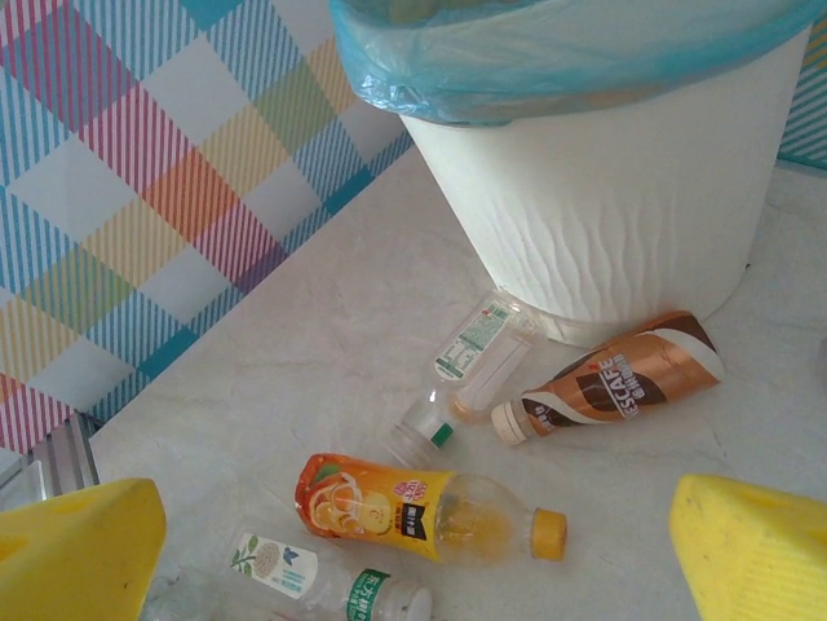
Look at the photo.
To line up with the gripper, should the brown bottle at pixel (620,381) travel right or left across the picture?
Left.
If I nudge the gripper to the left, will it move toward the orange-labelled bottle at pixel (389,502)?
Yes.
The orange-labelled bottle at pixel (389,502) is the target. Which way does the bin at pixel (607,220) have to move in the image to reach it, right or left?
Left.
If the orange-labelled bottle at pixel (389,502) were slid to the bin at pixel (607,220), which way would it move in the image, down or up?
Up.
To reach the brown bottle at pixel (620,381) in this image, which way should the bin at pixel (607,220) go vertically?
Down.
